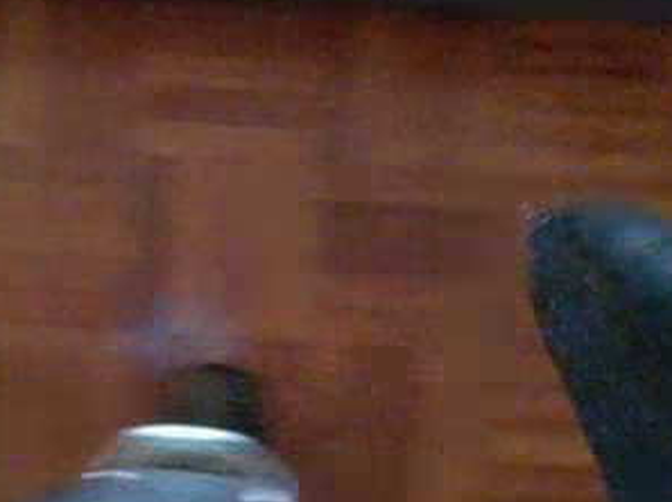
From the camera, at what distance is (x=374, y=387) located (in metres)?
0.698

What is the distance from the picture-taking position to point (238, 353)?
68.9 centimetres

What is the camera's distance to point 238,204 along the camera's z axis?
2.244ft

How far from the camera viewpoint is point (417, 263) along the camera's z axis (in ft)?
2.286

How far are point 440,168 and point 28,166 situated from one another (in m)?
0.309

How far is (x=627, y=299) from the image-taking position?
0.290 ft

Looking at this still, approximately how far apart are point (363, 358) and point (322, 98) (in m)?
0.196

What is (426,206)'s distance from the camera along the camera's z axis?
2.283 feet

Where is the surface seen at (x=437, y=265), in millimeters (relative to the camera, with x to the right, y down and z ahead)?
(74, 10, 698)

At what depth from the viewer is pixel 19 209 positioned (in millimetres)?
670

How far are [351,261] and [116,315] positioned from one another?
0.593 ft

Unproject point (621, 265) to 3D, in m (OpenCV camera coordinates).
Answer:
(0.026, 0.001, 0.090)

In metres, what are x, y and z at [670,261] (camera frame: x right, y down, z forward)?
(0.030, 0.001, 0.086)

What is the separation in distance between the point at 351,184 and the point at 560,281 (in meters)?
0.592

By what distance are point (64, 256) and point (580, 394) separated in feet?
2.036

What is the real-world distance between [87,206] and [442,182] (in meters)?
0.266

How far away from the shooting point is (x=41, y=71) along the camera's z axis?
66.7cm

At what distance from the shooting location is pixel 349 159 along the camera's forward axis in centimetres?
69.0
